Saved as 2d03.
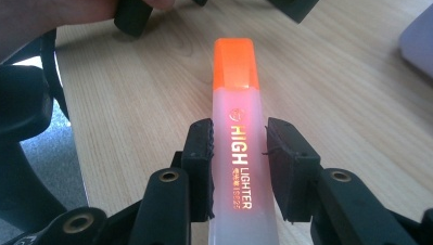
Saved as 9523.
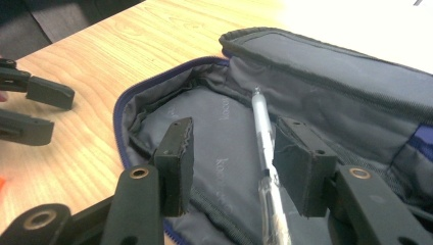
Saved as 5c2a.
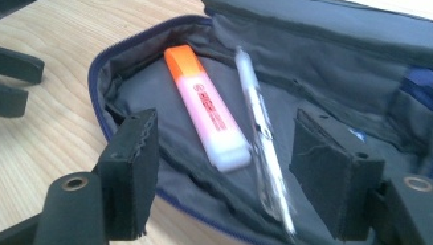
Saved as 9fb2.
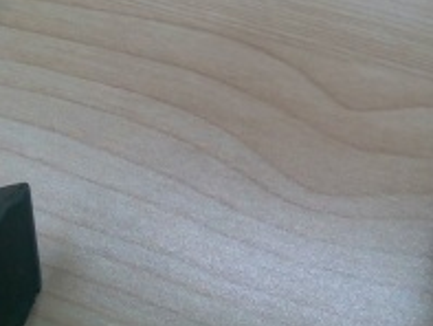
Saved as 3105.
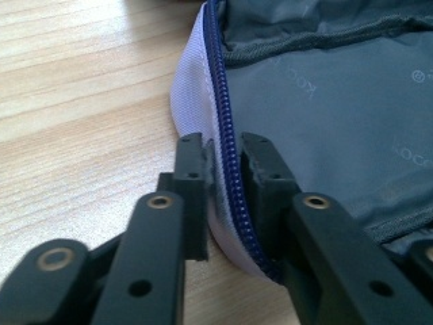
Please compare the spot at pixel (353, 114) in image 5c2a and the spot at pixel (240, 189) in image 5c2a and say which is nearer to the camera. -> the spot at pixel (240, 189) in image 5c2a
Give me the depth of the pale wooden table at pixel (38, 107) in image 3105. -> 115 millimeters
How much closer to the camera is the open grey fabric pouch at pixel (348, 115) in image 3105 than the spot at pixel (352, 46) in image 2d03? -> 52 millimeters
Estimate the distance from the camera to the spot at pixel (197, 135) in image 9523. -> 185 millimeters
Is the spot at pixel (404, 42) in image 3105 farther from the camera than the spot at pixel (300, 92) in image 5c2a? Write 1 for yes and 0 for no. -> 0
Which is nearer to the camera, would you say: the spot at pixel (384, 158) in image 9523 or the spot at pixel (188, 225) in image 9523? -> the spot at pixel (188, 225) in image 9523
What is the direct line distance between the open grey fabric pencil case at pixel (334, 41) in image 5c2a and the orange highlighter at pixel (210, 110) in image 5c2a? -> 94 millimeters
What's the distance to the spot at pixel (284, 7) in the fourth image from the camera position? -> 134 millimeters
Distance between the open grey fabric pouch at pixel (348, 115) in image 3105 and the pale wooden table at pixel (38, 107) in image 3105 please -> 130 millimeters
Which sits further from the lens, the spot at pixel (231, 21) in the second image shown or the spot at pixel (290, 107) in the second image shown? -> the spot at pixel (231, 21) in the second image shown
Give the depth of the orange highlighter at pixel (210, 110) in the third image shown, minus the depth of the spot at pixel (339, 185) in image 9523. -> 122 millimeters
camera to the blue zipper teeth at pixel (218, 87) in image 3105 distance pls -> 83 millimeters
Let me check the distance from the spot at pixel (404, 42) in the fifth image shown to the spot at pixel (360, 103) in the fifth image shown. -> 58 millimeters
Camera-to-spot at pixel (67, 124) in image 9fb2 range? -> 116 millimeters
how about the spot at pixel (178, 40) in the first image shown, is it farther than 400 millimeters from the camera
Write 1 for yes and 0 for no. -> 0
